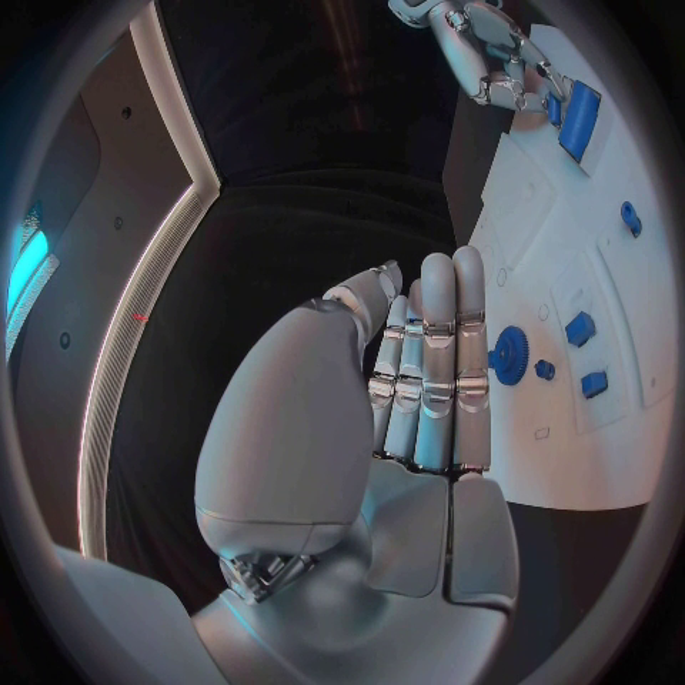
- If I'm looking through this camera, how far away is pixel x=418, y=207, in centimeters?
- roughly 78.7 centimeters
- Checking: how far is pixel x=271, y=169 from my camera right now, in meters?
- roughly 1.148 meters
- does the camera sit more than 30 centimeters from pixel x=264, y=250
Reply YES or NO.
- YES
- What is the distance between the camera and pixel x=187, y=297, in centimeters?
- roughly 87.2 centimeters
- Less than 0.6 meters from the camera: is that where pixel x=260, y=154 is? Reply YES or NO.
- NO
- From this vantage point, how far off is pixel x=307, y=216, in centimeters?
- roughly 86.8 centimeters
